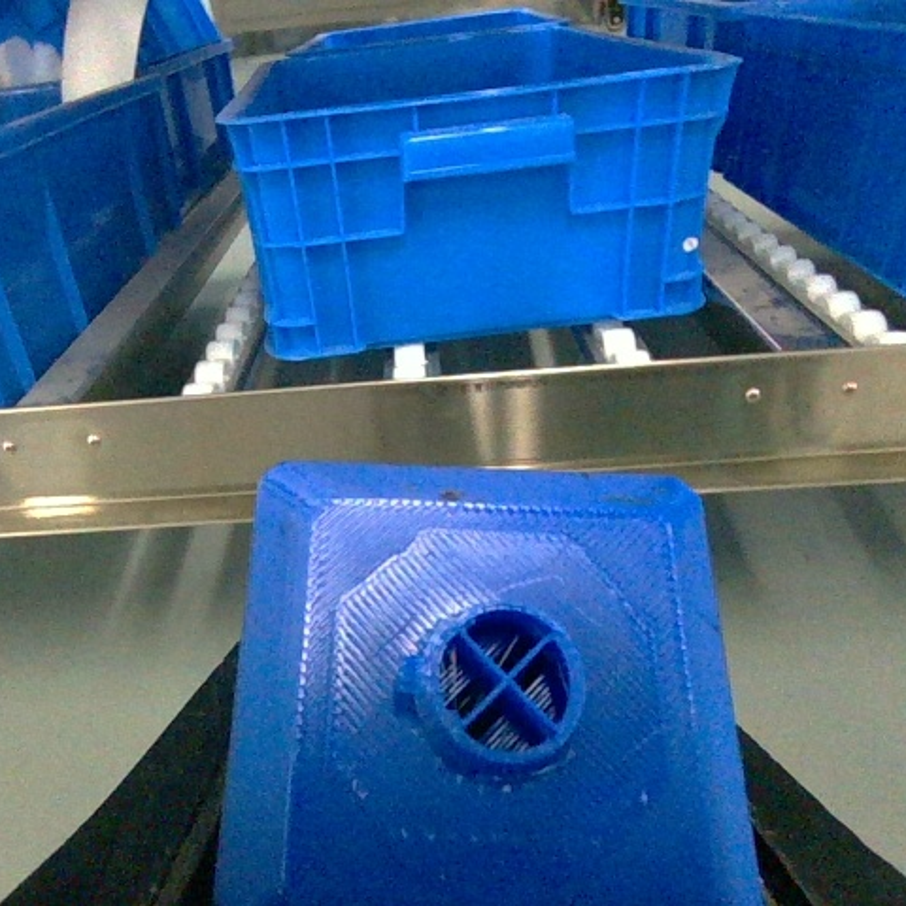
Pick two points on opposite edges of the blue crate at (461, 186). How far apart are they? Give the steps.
Actual size ≈ 29.6 cm
Edge pixels: (250, 212), (711, 157)
Size in pixels = √((711 − 250)² + (212 − 157)²) = 464 px
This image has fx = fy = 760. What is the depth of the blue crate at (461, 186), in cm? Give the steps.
Distance from the camera = focal length × actual size ÷ size in pixels = 760 × 29.6 ÷ 464 = 48.5 cm
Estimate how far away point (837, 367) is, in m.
0.453
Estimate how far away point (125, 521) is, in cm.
53.4
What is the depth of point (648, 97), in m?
0.454
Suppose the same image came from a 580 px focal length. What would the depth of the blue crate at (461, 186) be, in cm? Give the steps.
Distance from the camera = focal length × actual size ÷ size in pixels = 580 × 29.6 ÷ 464 = 37.0 cm
